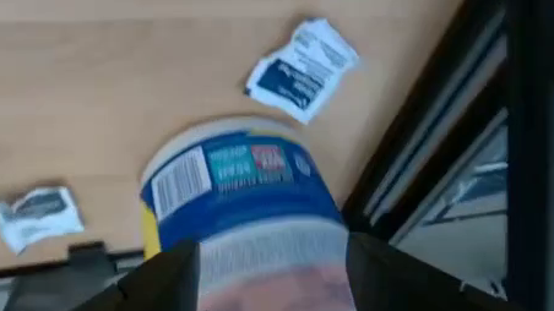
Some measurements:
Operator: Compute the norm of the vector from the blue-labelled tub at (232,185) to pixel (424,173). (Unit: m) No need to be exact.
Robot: 0.15 metres.
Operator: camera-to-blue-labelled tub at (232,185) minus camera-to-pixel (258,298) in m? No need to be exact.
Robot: 0.03 metres.
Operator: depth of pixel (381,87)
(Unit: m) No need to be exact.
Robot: 0.23 metres.
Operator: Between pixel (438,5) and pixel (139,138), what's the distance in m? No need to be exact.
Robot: 0.16 metres.
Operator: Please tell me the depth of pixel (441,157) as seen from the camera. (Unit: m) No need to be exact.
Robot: 0.26 metres.
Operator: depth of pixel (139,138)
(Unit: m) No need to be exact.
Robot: 0.20 metres.
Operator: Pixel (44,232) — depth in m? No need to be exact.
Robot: 0.21 metres.
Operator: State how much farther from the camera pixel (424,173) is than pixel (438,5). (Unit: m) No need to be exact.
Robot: 0.08 metres.
